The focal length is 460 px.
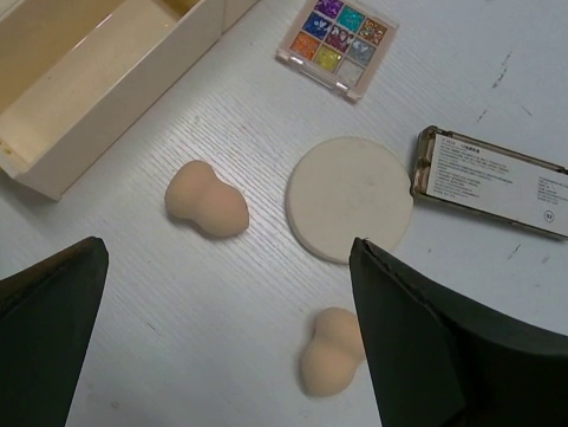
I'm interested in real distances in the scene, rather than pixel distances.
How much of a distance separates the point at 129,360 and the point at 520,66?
14.32 inches

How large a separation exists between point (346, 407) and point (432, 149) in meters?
0.184

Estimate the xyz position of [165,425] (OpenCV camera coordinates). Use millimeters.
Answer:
(-75, 134, 290)

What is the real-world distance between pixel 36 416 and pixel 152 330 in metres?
0.202

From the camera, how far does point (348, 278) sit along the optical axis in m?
0.325

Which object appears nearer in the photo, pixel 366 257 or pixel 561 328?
pixel 366 257

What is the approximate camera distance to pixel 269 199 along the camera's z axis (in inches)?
12.72

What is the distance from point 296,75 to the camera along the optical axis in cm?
34.0

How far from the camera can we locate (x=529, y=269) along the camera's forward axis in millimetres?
350

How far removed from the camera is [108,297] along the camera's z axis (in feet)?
0.965

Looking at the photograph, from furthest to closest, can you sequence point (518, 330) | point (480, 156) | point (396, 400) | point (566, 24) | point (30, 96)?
point (566, 24) → point (480, 156) → point (30, 96) → point (396, 400) → point (518, 330)

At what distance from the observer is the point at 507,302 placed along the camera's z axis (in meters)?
0.343

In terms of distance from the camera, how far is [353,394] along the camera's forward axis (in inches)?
12.37

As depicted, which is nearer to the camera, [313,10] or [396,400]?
[396,400]

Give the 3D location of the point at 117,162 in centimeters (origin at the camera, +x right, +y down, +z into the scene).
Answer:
(-11.4, -3.5, 30.8)

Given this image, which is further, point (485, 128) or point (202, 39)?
point (485, 128)

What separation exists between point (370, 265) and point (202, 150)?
0.214m

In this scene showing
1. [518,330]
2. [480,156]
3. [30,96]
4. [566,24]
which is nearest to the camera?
[518,330]

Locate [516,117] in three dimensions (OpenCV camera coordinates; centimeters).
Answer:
(17.9, -7.4, 36.7)

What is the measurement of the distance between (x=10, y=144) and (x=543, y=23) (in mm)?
419

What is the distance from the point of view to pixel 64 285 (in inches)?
4.45

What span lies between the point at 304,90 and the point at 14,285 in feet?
0.901

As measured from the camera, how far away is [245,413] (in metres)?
0.300
